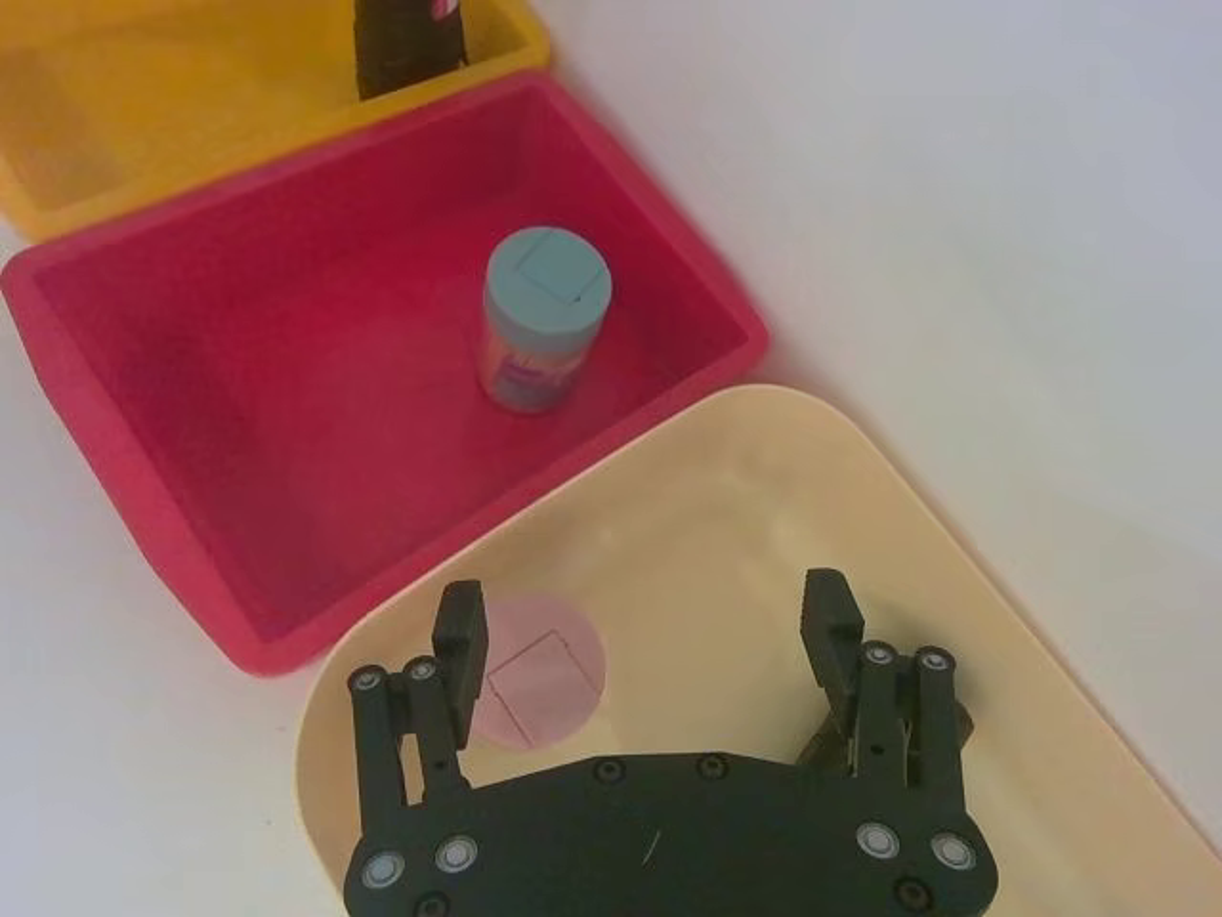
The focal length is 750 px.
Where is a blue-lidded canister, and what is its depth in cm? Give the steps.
Location: (548, 277)
Endpoints: (486, 317), (600, 322)
Size in pixels = √((600 - 486)² + (322 - 317)²) = 114 px
True size ≈ 4.5 cm
Depth = focal length × true size / size in pixels = 750 × 4.5 / 114 = 29.6 cm
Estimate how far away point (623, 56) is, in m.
0.330
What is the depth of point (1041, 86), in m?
0.203
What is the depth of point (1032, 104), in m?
0.207
